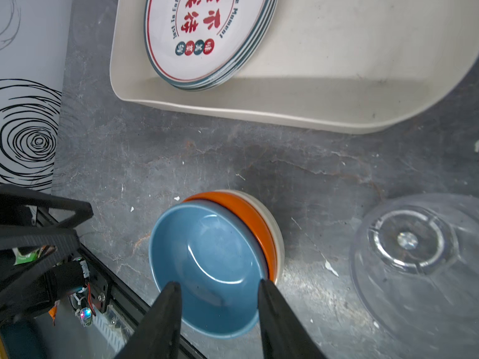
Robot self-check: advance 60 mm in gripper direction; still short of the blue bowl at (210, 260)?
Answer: yes
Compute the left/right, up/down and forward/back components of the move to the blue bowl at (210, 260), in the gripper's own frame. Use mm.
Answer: Shift 6 mm left, 87 mm down and 92 mm forward.
